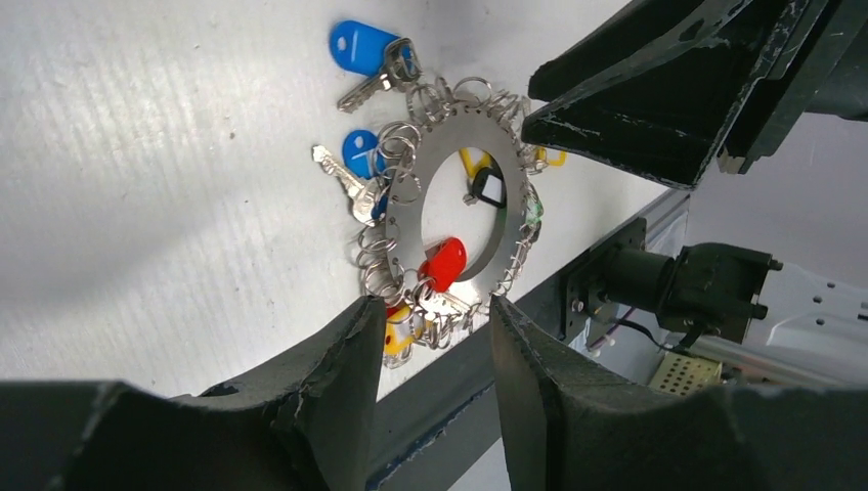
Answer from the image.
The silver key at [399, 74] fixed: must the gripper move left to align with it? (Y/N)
Y
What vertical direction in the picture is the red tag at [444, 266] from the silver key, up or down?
down
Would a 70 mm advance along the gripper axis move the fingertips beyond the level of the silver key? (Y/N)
N
